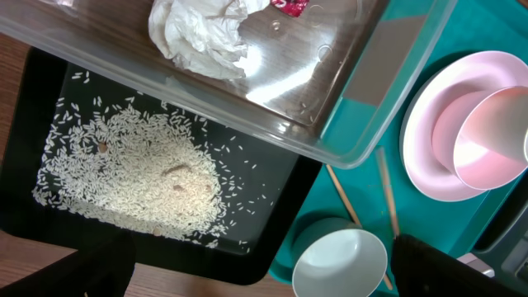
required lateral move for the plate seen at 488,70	Right.
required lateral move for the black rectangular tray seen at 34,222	Left.
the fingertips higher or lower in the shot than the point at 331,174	Lower.
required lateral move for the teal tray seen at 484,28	Right.
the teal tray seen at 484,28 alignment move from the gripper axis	Right by 0.256 m; up by 0.063 m.
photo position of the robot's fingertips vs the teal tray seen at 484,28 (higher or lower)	Lower.
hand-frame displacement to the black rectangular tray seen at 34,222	Left by 0.238 m; down by 0.116 m; forward by 0.141 m.
